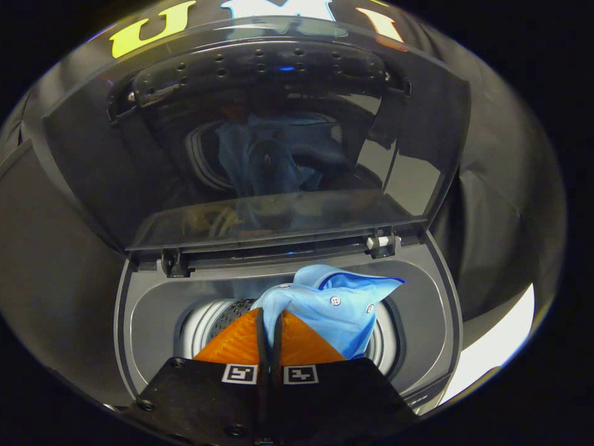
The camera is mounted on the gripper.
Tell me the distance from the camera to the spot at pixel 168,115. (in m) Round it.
0.10 metres.
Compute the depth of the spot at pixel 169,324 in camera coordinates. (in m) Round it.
0.19 metres.
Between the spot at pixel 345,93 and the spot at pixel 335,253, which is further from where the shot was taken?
The spot at pixel 335,253.
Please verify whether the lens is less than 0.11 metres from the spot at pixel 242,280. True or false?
False.
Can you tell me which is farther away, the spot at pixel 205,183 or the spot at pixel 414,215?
The spot at pixel 414,215.
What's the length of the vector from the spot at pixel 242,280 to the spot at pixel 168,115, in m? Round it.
0.18 metres.
